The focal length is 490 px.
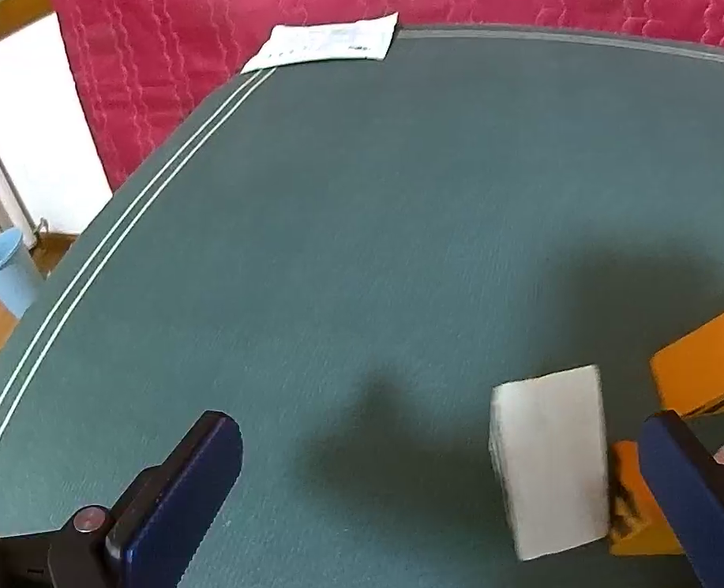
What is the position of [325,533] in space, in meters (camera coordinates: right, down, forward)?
(-0.014, 0.078, 0.146)

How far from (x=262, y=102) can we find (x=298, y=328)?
246 millimetres

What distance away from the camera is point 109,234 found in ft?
0.93

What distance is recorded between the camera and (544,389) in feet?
0.40

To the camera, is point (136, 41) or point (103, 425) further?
point (136, 41)

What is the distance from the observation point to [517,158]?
0.27 metres

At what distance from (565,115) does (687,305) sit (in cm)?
17.4

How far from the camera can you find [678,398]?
144 mm

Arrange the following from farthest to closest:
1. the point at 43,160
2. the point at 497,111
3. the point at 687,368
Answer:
the point at 43,160 > the point at 497,111 > the point at 687,368

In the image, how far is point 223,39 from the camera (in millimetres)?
552

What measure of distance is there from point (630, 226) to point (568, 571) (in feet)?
0.54

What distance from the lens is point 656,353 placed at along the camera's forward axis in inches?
6.26

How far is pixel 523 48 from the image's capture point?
0.39 meters

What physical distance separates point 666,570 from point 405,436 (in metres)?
0.10

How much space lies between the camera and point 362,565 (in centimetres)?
13.6

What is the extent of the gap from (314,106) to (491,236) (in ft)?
0.66

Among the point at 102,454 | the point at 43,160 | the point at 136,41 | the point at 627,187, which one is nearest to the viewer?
the point at 102,454

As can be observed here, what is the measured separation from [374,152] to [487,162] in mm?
71

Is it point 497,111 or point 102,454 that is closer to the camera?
point 102,454

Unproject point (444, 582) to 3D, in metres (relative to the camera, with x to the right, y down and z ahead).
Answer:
(0.021, 0.088, 0.128)

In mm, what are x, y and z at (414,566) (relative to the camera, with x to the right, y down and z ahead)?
(13, 84, 133)

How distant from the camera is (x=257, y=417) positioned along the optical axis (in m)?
0.18

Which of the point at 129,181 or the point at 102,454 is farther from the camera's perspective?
the point at 129,181
